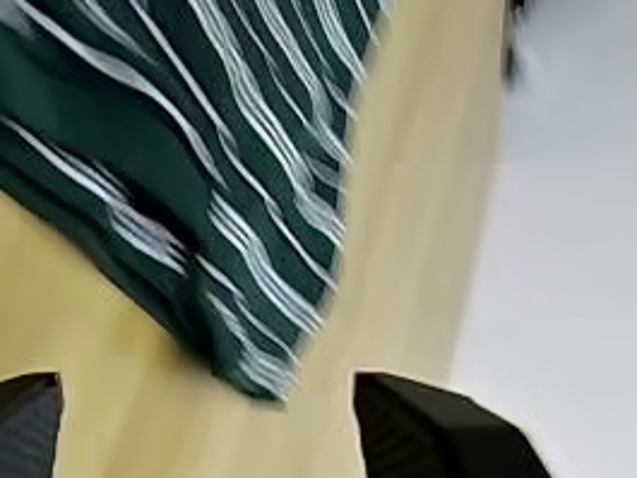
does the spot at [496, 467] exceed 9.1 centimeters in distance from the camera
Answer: No.
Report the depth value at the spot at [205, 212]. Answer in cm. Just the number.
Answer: 22.8
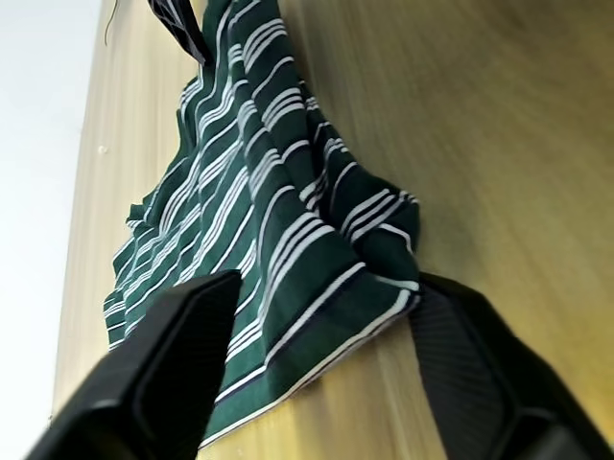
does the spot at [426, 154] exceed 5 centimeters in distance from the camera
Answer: Yes.
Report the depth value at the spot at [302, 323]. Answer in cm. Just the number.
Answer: 10.0
